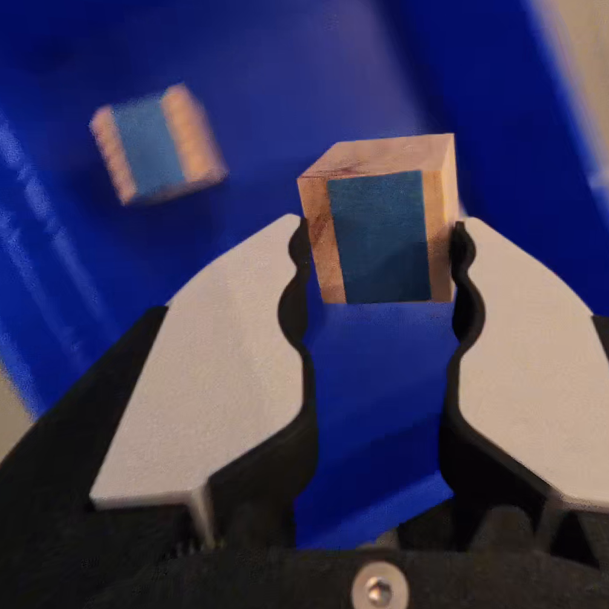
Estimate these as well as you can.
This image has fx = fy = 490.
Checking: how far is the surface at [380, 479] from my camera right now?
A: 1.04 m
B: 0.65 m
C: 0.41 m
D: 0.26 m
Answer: D
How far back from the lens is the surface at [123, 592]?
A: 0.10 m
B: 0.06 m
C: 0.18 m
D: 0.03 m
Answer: B
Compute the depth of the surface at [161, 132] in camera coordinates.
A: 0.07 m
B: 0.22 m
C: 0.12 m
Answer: B
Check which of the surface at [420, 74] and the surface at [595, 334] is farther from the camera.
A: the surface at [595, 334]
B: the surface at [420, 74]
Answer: B
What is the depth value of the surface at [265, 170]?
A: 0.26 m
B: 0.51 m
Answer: A
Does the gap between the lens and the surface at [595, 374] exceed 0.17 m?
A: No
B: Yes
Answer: A
